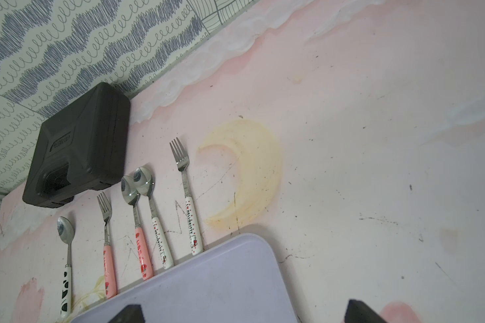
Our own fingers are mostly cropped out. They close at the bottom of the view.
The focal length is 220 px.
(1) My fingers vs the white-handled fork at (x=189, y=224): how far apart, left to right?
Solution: Roughly 3.0 inches to the left.
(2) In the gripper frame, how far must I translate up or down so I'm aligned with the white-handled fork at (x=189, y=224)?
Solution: It's 3.6 inches down.
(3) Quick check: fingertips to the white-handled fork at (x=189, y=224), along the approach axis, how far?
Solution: 7.7 inches in the pointing direction.
